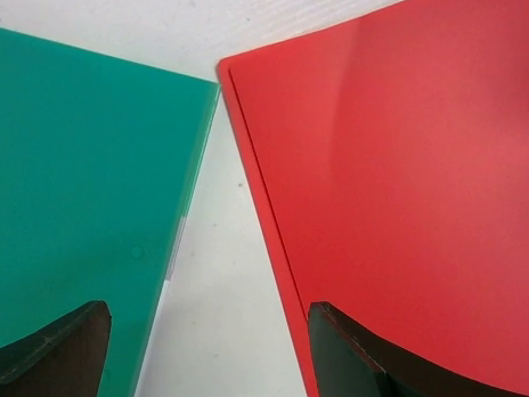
Operator: distance gripper fingertips→the green folder near (27,165)?
Robot: 7.8 inches.
Operator: Find the distance between the red folder near (412,134) and the camera.
Robot: 10.9 inches.
Operator: For alignment with the red folder near (412,134), would you move the gripper left or right?
Robot: Right.
